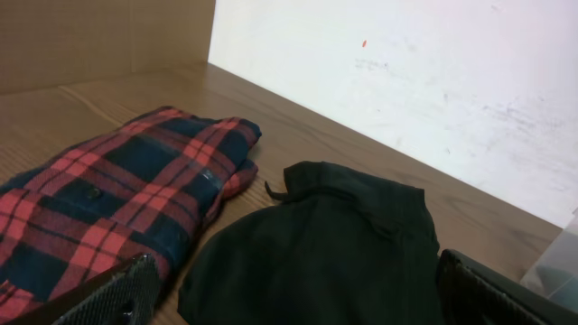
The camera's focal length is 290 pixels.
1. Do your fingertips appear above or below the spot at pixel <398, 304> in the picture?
The fingertips appear above the spot at pixel <398, 304> in the picture.
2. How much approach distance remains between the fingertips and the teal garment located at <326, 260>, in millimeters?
Around 118 mm to go.
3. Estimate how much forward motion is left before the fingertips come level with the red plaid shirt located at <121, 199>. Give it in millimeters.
129 mm more.
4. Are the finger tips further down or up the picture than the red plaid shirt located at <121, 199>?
In the picture, the finger tips appear further down.
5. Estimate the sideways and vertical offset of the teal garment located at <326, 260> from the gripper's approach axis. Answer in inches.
Move 1.2 in right and 4.4 in down.
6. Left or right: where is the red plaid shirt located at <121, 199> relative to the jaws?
Left for the red plaid shirt located at <121, 199>.
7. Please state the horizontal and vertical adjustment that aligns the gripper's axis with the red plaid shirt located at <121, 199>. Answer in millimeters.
You'd move 138 mm left and 59 mm down.
